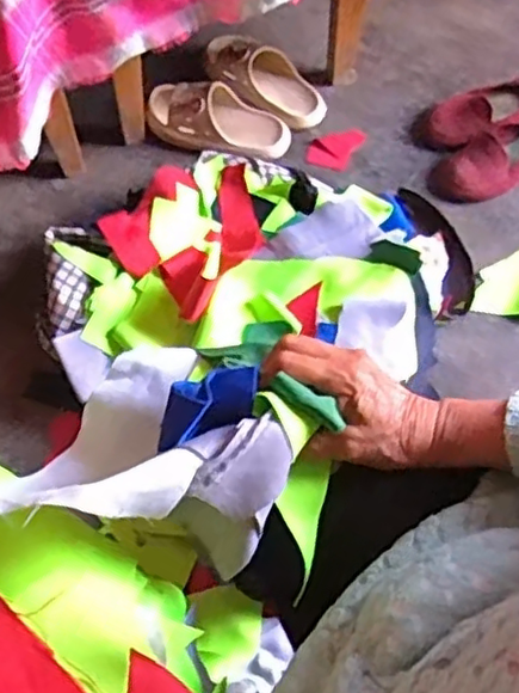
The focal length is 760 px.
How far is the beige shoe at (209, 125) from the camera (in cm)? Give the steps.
Edges: (146, 111), (290, 130)
Physical size parallel to the image plane ≈ 21.8 cm
Size in the image = √((290 − 146)² + (130 − 111)²) = 145 px
Distance from the camera = focal length × physical size ÷ size in the image = 760 × 21.8 ÷ 145 = 114.3 cm
